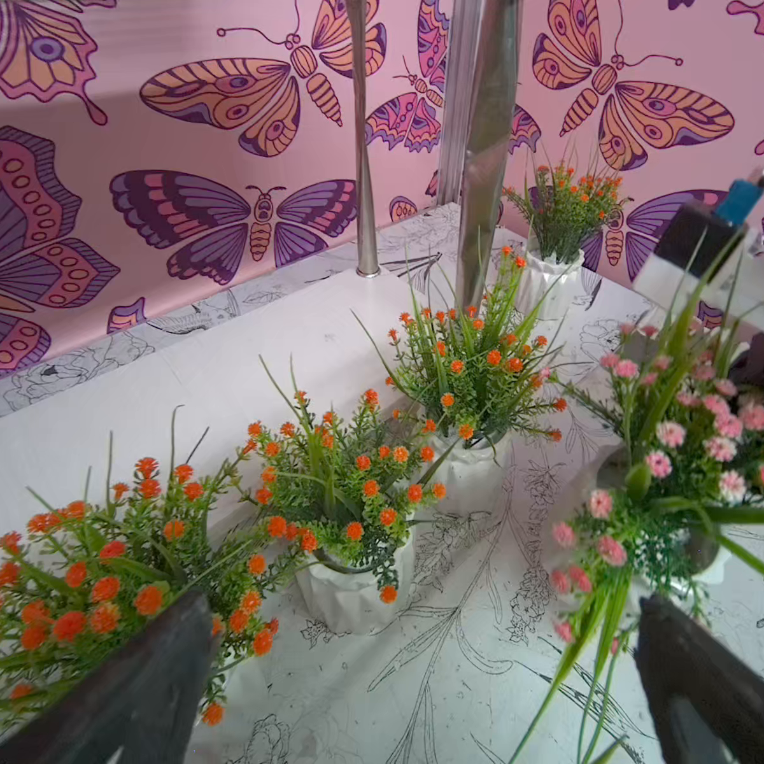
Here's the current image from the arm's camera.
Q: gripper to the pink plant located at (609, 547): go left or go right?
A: Right for the pink plant located at (609, 547).
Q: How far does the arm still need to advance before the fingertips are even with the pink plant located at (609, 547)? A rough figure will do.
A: Roughly 6 cm ahead of the tips.
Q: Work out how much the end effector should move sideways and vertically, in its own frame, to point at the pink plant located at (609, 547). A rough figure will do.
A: You'd move 7 cm to the right and 4 cm down.
